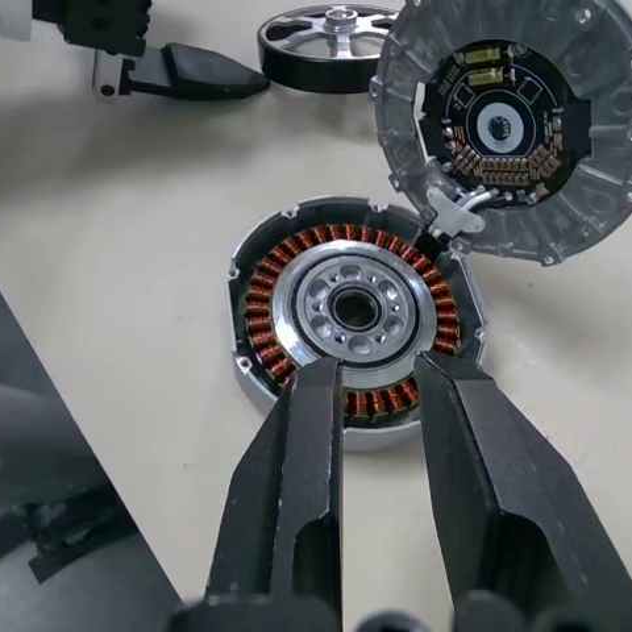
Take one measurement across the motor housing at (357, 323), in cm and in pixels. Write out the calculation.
Actual size ~ 8.8 cm
Opposite edges: (232, 323), (485, 323)
Apparent size = 485 - 232 = 253 px
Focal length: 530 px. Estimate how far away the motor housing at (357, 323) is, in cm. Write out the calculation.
Distance from the camera = focal length * actual size / apparent size = 530 * 8.8 / 253 = 18.4 cm
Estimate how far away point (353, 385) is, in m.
0.170
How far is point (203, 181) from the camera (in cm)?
23.0
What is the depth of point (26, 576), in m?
0.816
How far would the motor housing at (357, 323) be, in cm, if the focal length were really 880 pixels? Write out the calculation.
Distance from the camera = focal length * actual size / apparent size = 880 * 8.8 / 253 = 30.6 cm
